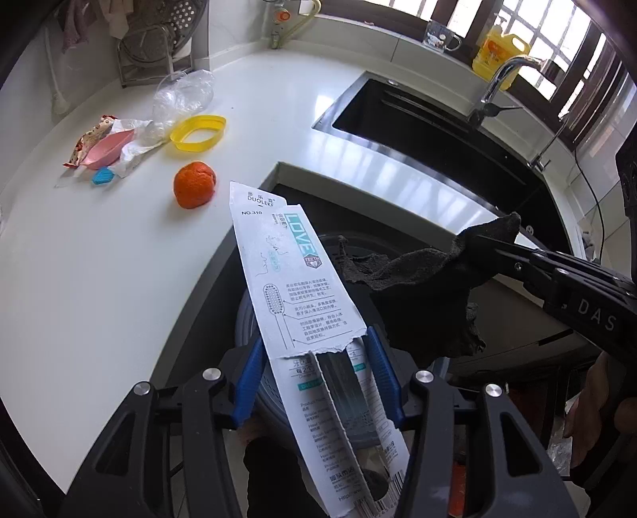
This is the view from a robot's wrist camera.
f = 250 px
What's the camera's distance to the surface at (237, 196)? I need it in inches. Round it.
~6in

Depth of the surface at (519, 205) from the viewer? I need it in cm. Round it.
~60cm

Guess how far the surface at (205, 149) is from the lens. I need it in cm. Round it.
~26cm

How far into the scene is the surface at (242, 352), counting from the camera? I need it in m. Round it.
~0.09m

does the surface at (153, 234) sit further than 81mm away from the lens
yes

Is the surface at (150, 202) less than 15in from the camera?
yes

